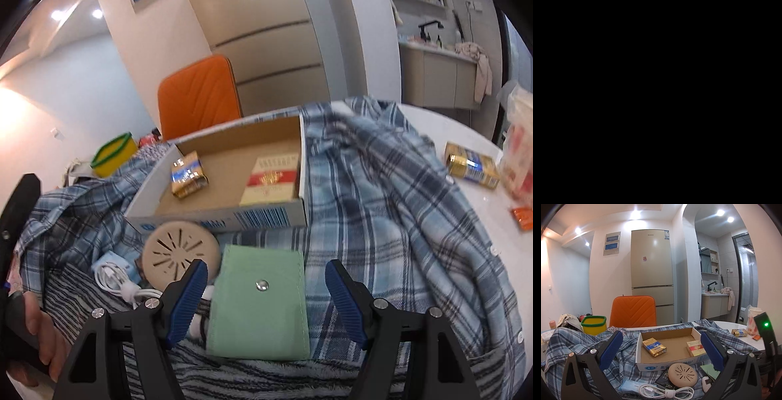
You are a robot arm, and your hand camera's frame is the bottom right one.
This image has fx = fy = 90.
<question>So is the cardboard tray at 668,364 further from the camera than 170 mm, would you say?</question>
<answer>Yes</answer>
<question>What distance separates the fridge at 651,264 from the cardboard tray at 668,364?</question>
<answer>1091 mm</answer>
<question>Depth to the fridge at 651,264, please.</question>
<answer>1072 mm</answer>
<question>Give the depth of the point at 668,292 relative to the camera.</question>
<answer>1176 mm</answer>
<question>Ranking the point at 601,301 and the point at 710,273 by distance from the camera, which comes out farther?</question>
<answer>The point at 710,273</answer>
